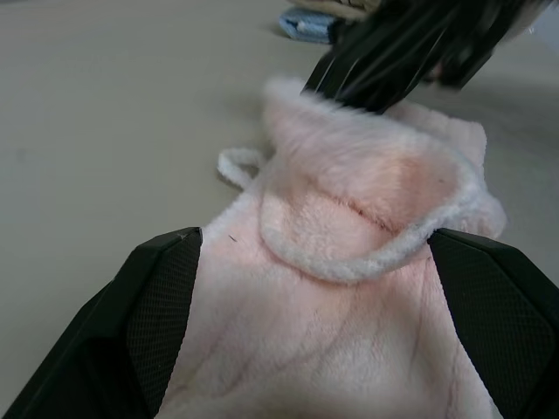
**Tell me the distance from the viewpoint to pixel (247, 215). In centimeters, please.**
14.6

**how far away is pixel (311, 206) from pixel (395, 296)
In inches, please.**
1.8

